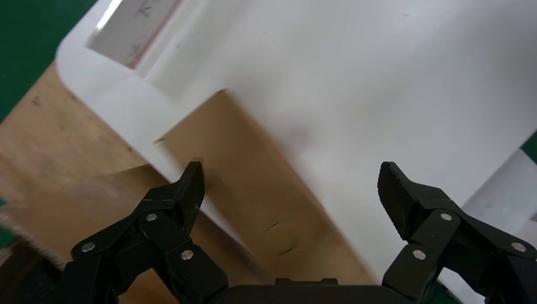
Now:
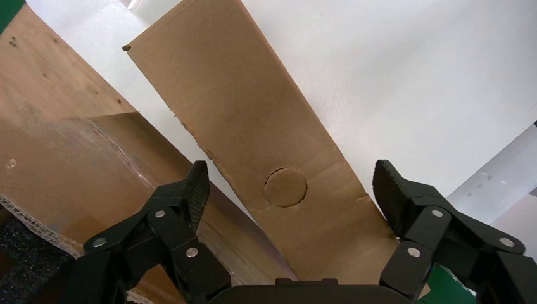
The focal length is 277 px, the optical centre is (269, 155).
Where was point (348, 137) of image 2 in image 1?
[342, 179]
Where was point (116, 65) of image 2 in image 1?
[134, 126]
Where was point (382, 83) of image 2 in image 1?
[368, 129]
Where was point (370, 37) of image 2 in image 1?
[353, 91]
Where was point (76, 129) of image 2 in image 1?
[102, 187]
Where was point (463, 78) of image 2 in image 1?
[440, 121]
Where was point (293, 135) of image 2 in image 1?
[284, 196]
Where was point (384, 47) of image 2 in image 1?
[367, 98]
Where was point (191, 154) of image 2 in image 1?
hidden
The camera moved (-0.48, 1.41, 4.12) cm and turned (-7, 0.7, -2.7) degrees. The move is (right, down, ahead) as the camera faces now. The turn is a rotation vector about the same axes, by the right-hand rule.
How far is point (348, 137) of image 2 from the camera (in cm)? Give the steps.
In image 1: (342, 179)
Lens distortion: small
Without the rotation = (342, 179) rotated by (7, -0.7, 2.7) degrees = (338, 148)
Shift in y = 148 - 137 = 11 px
Pixels from centre = 148 - 155 = -7 px
Depth = (focal length * move down - pixels from centre * move ahead) / shift = (277 * 1.41 - (-7) * 4.12) / 11 = (390.57 - (-28.84)) / 11 = 419.41 / 11 = 38.1 cm
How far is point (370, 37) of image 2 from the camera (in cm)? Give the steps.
In image 1: (353, 91)
Lens distortion: small
Without the rotation = (353, 91) rotated by (7, -0.7, 2.7) degrees = (356, 59)
Shift in y = 59 - 37 = 22 px
Pixels from centre = 59 - 155 = -96 px
Depth = (focal length * move down - pixels from centre * move ahead) / shift = (277 * 1.41 - (-96) * 4.12) / 22 = (390.57 - (-395.52)) / 22 = 786.09 / 22 = 35.7 cm
